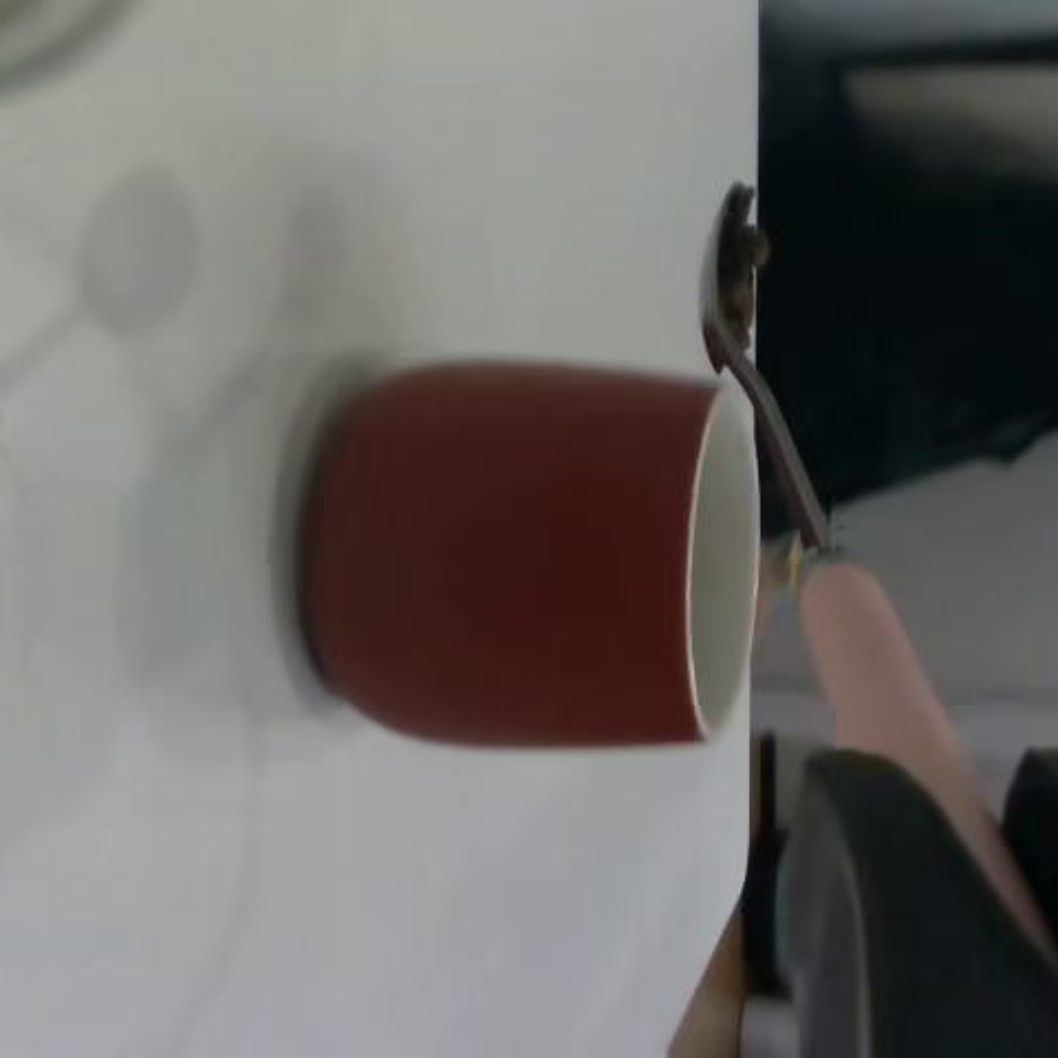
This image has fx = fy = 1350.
To fit around the red cup located at (x=532, y=538), the fingers should spread 0.11 meters.
The red cup located at (x=532, y=538) has a depth from the camera of 0.26 meters.
